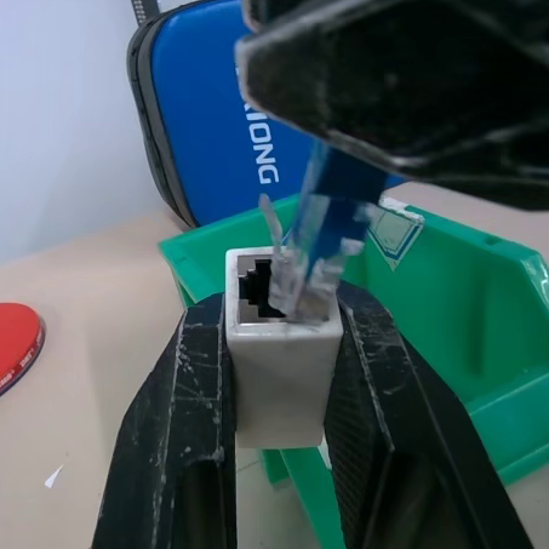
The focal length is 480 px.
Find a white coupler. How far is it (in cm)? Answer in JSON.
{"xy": [284, 372], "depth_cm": 7.4}
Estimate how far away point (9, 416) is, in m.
0.313
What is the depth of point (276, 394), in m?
0.078
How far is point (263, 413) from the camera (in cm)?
8.1
